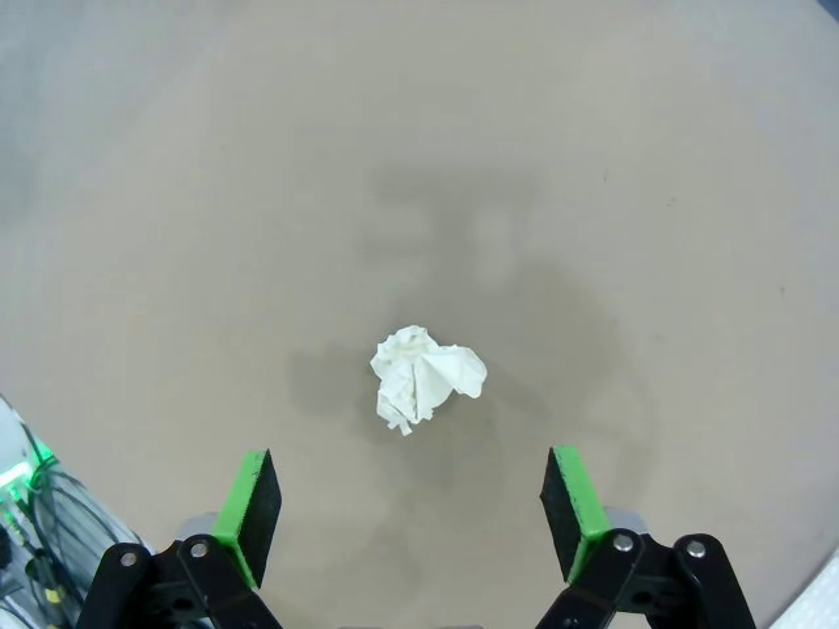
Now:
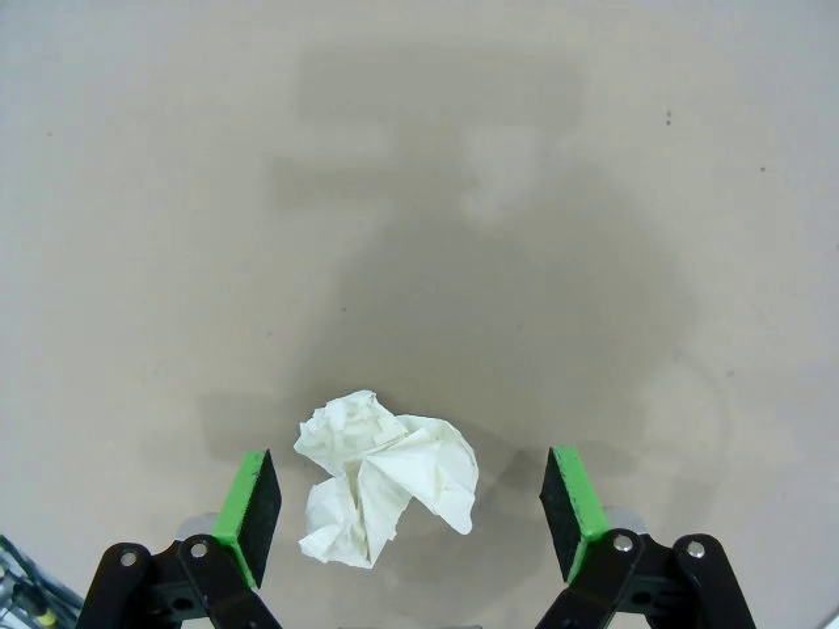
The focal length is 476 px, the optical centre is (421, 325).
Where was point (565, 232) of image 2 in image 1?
[543, 240]
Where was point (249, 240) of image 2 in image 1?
[361, 232]
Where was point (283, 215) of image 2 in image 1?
[384, 219]
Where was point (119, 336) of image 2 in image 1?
[255, 287]
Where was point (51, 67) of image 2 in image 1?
[230, 105]
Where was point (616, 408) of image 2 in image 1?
[576, 353]
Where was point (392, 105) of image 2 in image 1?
[451, 165]
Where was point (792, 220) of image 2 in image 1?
[690, 239]
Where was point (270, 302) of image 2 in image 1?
[368, 270]
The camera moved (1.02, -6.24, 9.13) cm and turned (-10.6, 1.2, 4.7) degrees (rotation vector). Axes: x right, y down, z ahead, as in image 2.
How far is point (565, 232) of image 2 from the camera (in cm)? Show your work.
In image 1: (543, 240)
Lens distortion: small
With the camera's turn undone = (543, 240) rotated by (10.6, -1.2, -4.7) degrees = (527, 136)
Shift in y = 136 - 232 = -96 px
Pixels from centre = 136 - 325 = -189 px
Depth = (focal length * move down - pixels from centre * move ahead) / shift = (476 * (-6.24) - (-189) * 9.13) / (-96) = (-2970.24 - (-1725.57)) / (-96) = -1244.67 / (-96) = 13.0 cm
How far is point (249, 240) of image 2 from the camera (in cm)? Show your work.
In image 1: (361, 232)
Lens distortion: too large to triangulate
Depth by eye ≈ 13.5 cm
